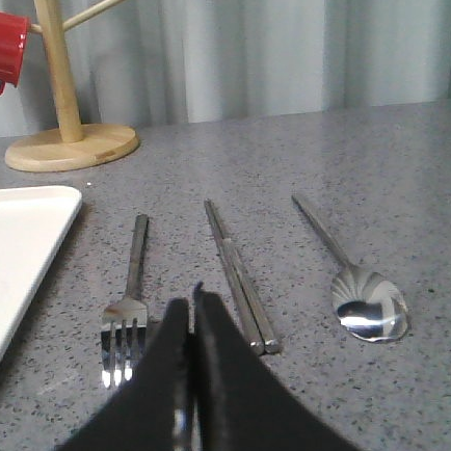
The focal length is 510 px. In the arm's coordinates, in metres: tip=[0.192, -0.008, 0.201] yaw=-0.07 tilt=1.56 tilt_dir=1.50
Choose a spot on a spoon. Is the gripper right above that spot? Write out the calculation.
Spoon: pixel (368, 303)
Where the gripper would land: below the image
Gap right in the image ≈ 0.081 m
Gap up in the image ≈ 0.131 m
Image right, in the arm's axes = (cos(yaw), sin(yaw)) = (cos(-0.07), sin(-0.07)) = (0.998, -0.070)
Image up, in the arm's axes = (-sin(yaw), cos(yaw)) = (0.070, 0.998)
Move = gap right × image right + gap up × image up = 0.081 × (0.998, -0.070) + 0.131 × (0.070, 0.998) = (0.090, 0.125) m
Target = tip + move = (0.192, -0.008) + (0.090, 0.125) = (0.282, 0.117) m
Distance to move = √(0.090² + 0.125²) = 0.154 m
Lined up (within 0.02 m)? 0.154 ≥ 0.02, so no
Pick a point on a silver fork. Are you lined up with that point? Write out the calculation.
Silver fork: pixel (123, 317)
Where the gripper would land: below the image
Gap right in the image ≈ -0.045 m
Gap up in the image ≈ 0.126 m
Image right, in the arm's axes = (cos(yaw), sin(yaw)) = (cos(-0.07), sin(-0.07)) = (0.998, -0.070)
Image up, in the arm's axes = (-sin(yaw), cos(yaw)) = (0.070, 0.998)
Move = gap right × image right + gap up × image up = -0.045 × (0.998, -0.070) + 0.126 × (0.070, 0.998) = (-0.036, 0.129) m
Target = tip + move = (0.192, -0.008) + (-0.036, 0.129) = (0.156, 0.121) m
Distance to move = √((-0.036)² + 0.129²) = 0.134 m
Lined up (within 0.02 m)? 0.134 ≥ 0.02, so no
